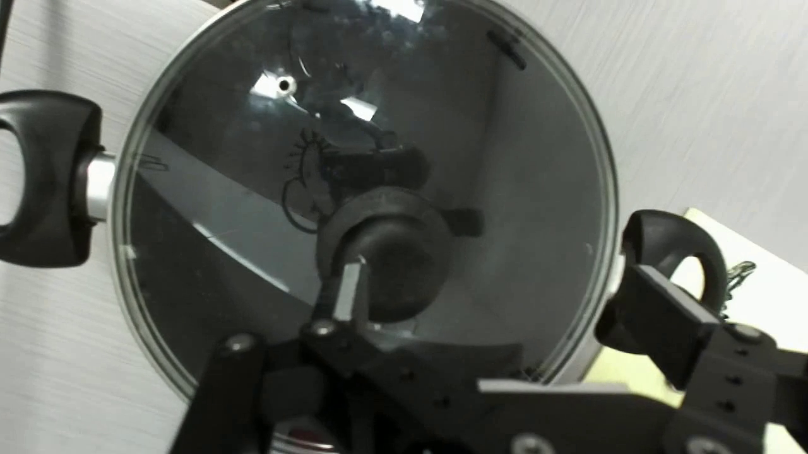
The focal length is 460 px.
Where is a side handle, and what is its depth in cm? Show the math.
Location: (47, 176)
Edges: (57, 91), (57, 267)
Size in pixels = 267 - 91 = 176 px
Real size: about 8.4 cm
Depth = focal length * real size / size in pixels = 460 * 8.4 / 176 = 22.0 cm
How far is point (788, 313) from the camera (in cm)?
38.2
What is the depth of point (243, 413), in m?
0.087
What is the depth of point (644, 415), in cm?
9.0
